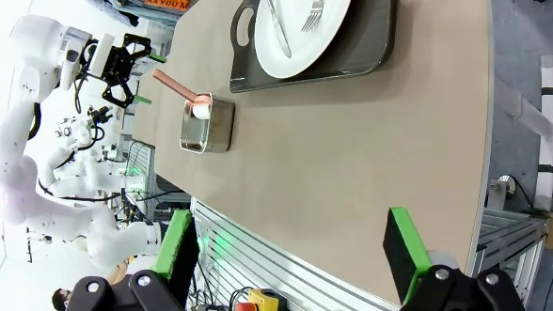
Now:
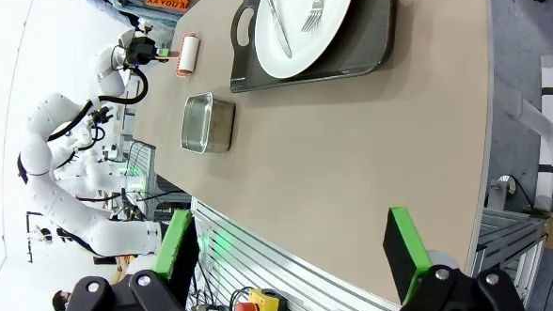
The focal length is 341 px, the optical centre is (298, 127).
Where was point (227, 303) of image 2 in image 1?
[226, 304]
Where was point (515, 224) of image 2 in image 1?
[515, 224]
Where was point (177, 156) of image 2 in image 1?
[176, 156]
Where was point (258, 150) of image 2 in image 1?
[257, 150]
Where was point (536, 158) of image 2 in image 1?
[536, 158]
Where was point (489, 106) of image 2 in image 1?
[489, 107]
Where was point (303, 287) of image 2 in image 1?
[302, 287]
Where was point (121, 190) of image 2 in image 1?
[121, 190]
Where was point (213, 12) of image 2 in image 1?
[212, 12]
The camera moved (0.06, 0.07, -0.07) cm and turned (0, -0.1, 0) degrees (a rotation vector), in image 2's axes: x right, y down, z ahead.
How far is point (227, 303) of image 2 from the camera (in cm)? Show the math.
In image 1: (226, 304)
Lens distortion: too large to triangulate
Estimated depth ≈ 91.5 cm
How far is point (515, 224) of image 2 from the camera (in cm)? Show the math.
In image 1: (515, 224)
Lens distortion: too large to triangulate
Estimated depth ≈ 69.7 cm
